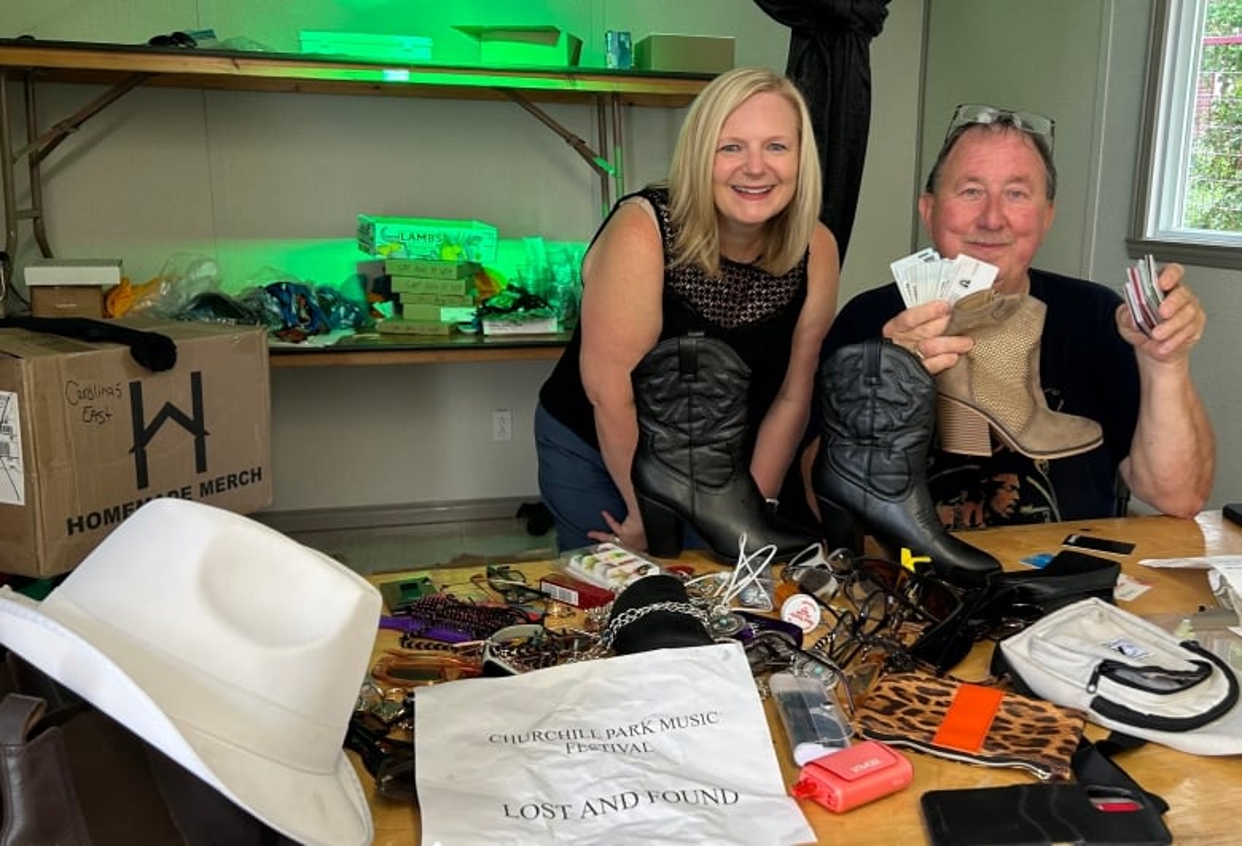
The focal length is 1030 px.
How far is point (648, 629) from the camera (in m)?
1.159
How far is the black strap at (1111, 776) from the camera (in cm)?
94.8
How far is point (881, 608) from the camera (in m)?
1.271
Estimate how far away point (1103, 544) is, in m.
1.562
